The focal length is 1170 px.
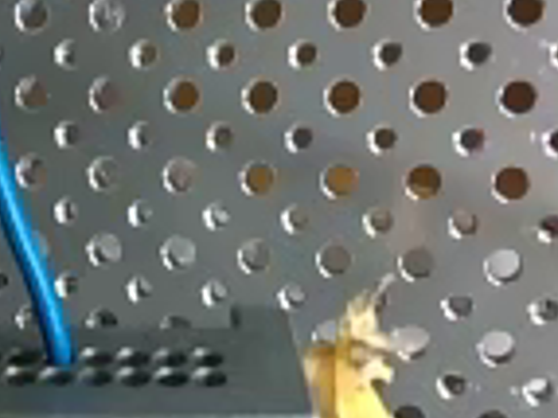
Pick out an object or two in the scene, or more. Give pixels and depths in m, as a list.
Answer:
- dark connector (99, 412): 0.109 m

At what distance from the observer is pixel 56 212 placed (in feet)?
1.00

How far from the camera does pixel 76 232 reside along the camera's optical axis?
306mm

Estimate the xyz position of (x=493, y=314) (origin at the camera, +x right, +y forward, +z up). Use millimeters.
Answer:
(52, 298, -26)

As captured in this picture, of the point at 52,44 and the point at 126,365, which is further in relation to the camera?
the point at 52,44

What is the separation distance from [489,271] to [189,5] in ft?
0.33

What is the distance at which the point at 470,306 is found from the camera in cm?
30.0

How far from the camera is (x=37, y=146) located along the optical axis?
0.30 metres

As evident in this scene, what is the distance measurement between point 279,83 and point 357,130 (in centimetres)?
2.2

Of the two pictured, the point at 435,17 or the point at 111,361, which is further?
the point at 435,17

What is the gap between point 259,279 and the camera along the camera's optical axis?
30.2 centimetres

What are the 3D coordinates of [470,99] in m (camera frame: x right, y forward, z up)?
(0.045, 0.293, 0.026)

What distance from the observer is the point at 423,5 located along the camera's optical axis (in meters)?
0.29

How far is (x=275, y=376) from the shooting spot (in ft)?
0.38

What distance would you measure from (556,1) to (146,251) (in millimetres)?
114

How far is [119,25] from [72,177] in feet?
0.13

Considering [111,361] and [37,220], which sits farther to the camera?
[37,220]

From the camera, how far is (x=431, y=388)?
0.987 ft
